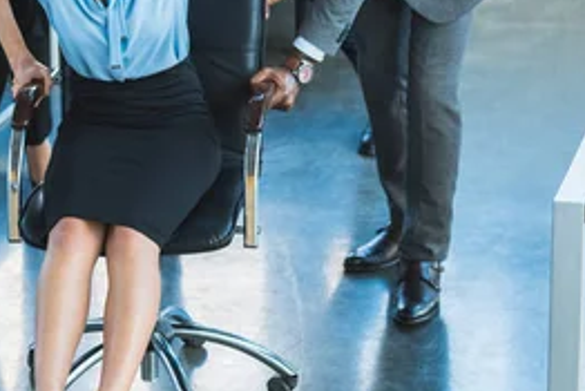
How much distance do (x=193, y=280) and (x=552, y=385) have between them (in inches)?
58.9

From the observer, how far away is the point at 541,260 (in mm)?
4653

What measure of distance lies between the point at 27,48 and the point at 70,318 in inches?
41.2

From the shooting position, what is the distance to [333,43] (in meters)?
3.97

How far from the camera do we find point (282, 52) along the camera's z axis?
20.1 feet

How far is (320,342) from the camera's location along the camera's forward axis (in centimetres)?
425

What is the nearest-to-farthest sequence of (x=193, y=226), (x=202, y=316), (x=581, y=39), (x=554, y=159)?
1. (x=193, y=226)
2. (x=202, y=316)
3. (x=554, y=159)
4. (x=581, y=39)

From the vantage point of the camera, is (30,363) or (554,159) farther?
(554,159)

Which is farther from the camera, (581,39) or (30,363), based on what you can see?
(581,39)

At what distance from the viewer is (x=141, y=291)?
3533 millimetres

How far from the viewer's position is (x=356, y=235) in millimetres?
4801

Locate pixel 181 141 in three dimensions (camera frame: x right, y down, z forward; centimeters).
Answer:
(-21, -10, 374)

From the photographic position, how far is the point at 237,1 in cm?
382

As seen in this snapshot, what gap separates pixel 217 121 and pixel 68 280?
528mm

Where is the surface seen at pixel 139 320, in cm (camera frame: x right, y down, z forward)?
(-27, 22, 352)

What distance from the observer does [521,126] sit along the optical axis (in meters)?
5.46

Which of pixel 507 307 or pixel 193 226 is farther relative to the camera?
pixel 507 307

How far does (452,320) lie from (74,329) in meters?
1.11

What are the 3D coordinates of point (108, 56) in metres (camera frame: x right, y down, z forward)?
(-0.35, -0.26, 3.73)

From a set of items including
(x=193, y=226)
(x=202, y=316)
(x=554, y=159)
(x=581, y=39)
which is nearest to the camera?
(x=193, y=226)

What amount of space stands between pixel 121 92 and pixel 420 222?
872 mm

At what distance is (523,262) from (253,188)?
1.17 m

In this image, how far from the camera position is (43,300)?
352 cm
